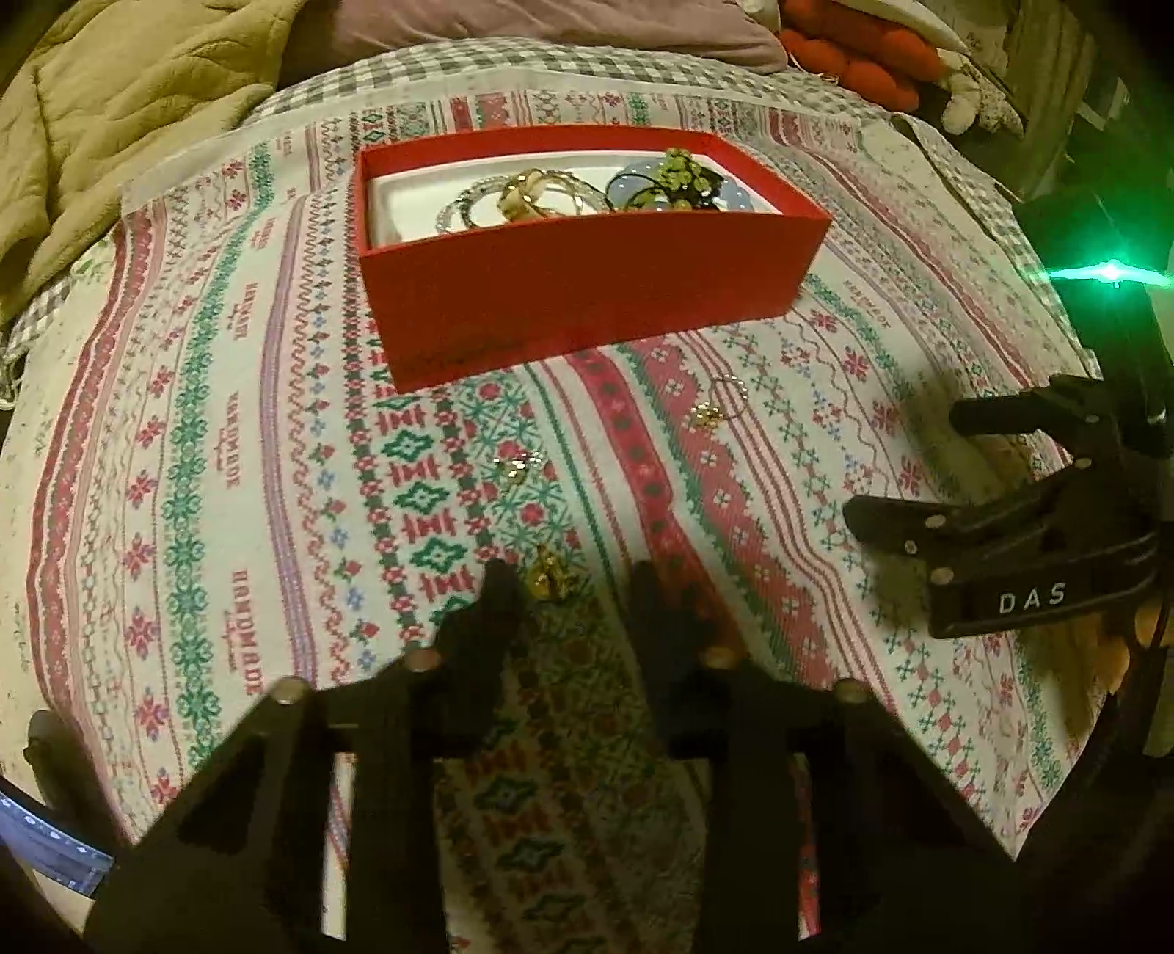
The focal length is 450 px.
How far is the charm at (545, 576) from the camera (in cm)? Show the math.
True span ≈ 1.4 cm
Edges: (534, 560), (563, 600)
Span in pixels = sqrt((563 - 534)^2 + (600 - 560)^2) = 49 px
Distance = focal length * true span / span in pixels = 450 * 1.4 / 49 = 12.9 cm
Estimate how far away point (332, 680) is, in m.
0.10
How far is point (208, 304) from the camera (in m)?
0.16
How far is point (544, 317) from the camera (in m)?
0.14
